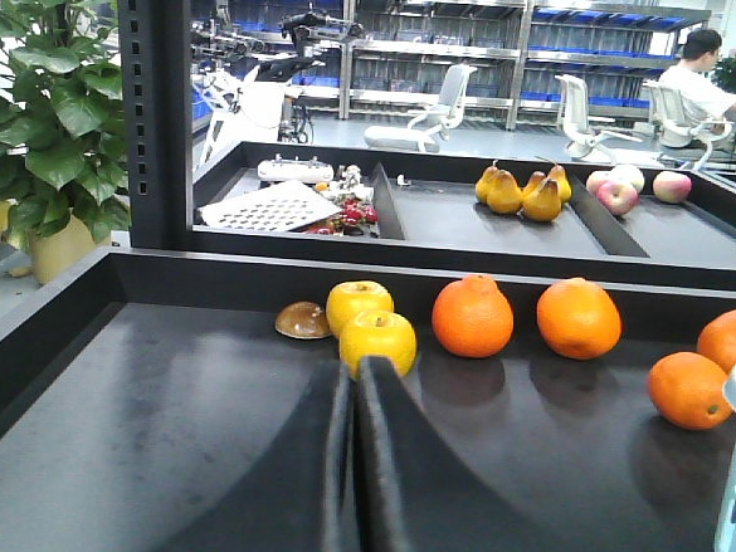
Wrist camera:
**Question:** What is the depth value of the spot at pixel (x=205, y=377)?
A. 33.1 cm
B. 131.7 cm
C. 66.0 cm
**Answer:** C

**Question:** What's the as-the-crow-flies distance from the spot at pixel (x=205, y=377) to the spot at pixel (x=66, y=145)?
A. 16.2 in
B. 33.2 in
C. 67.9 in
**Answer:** C

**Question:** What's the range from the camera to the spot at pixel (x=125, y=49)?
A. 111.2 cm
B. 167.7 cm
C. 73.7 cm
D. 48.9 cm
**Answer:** C

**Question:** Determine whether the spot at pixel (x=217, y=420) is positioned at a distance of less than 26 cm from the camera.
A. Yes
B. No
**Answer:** B

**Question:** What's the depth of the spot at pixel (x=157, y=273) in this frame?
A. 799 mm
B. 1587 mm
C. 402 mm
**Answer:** A

